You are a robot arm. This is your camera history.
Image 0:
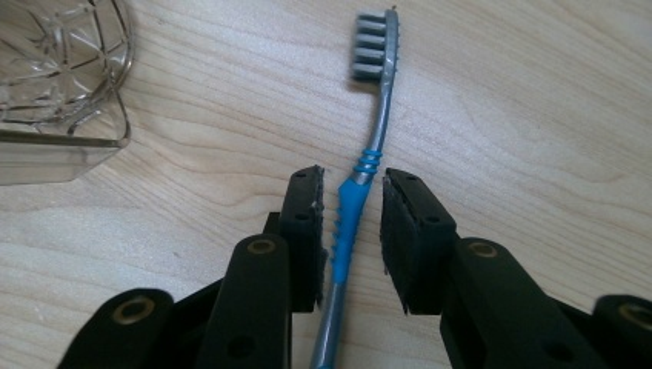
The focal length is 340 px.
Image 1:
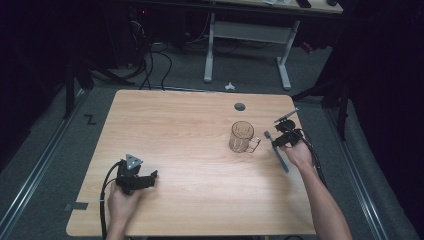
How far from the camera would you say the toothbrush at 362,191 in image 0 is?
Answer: Approx. 12.0 centimetres.
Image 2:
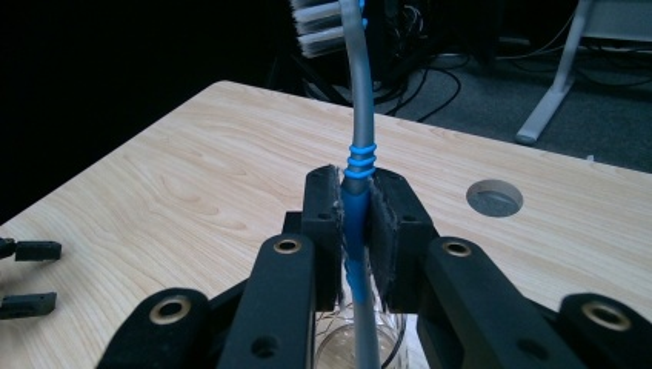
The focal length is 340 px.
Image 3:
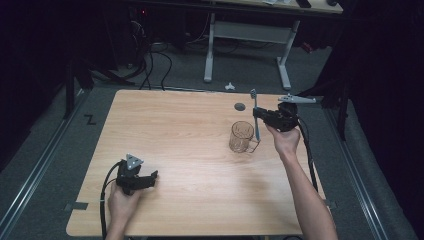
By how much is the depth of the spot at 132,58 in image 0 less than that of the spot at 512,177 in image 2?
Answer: 20.1 centimetres.
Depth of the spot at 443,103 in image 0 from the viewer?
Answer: Approx. 13.8 centimetres.
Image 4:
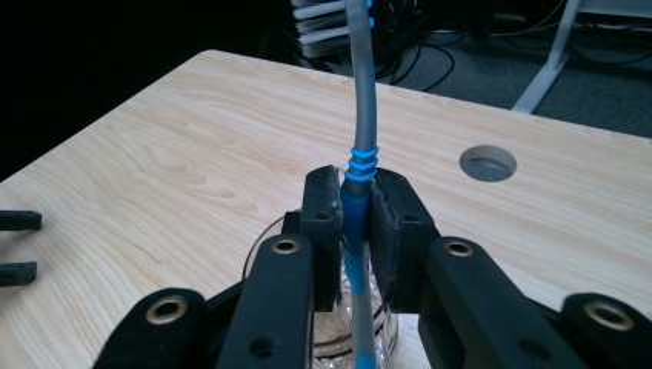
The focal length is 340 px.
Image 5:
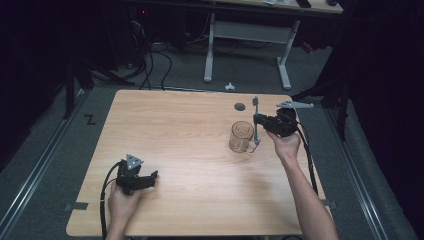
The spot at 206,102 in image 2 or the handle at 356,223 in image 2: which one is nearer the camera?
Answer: The handle at 356,223 in image 2.
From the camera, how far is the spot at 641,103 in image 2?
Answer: Approx. 130.7 centimetres.
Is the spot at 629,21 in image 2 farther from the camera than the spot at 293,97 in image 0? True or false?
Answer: True.
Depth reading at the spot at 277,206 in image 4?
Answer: Approx. 33.1 centimetres.
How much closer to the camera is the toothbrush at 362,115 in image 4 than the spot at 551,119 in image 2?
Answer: 125.7 centimetres.
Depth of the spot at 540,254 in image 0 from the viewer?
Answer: Approx. 13.6 centimetres.
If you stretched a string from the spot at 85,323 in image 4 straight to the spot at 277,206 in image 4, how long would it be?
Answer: Approx. 19.3 centimetres.
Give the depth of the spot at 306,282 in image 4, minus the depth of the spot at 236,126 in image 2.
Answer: -46.0 centimetres.
